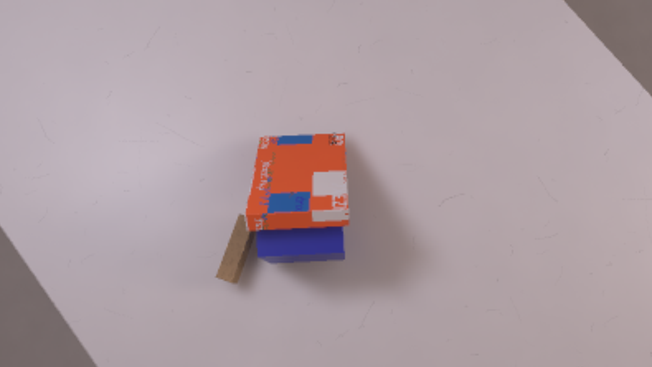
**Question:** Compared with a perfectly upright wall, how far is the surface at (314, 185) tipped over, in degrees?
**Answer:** 44

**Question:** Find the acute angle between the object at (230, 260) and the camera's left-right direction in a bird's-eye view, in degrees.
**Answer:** 71

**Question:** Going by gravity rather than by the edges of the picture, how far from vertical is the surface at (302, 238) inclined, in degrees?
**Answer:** 90

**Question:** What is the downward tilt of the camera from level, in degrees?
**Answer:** 78

